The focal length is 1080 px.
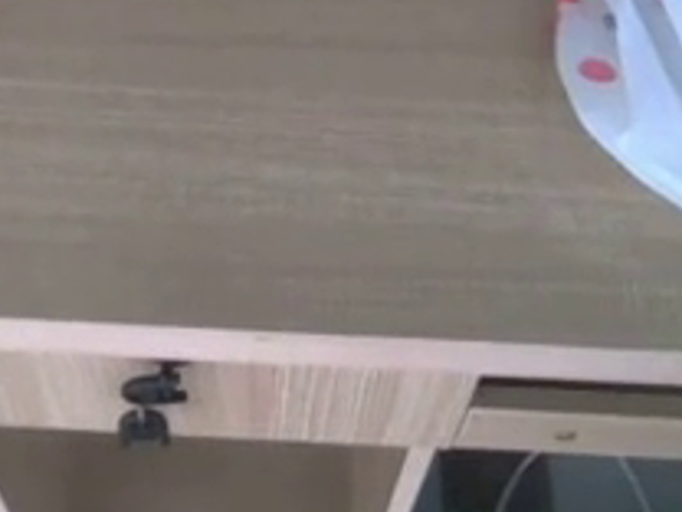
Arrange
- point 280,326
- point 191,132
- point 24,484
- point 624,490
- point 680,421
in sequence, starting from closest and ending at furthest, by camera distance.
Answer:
point 280,326, point 191,132, point 680,421, point 24,484, point 624,490

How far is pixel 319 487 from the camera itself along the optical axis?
3.311ft

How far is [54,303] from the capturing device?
0.432m

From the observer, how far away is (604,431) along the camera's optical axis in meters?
0.561

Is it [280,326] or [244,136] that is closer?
[280,326]

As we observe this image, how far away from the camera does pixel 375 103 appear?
50.8 cm

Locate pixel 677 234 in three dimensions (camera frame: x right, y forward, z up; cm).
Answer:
(13.9, 48.3, 0.9)

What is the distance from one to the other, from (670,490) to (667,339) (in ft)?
2.503

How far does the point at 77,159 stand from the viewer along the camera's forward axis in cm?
47.4

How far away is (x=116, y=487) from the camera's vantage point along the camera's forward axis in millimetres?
982

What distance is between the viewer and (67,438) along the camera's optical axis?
0.972 meters

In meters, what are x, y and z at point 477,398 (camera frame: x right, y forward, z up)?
(0.063, 0.543, -0.070)

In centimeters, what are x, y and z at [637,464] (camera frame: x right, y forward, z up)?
(29.8, 116.9, -21.6)

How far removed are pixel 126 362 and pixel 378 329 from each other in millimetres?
115

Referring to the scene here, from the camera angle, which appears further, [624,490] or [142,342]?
[624,490]

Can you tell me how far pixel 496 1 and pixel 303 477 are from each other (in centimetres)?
57.7

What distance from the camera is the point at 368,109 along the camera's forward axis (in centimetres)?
50.5

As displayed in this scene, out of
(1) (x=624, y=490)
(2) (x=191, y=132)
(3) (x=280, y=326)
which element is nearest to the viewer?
(3) (x=280, y=326)

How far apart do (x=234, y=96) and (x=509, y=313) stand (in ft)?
0.524

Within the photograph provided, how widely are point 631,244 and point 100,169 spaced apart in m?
0.229

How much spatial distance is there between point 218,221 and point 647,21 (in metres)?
0.202

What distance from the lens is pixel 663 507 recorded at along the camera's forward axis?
114.9cm
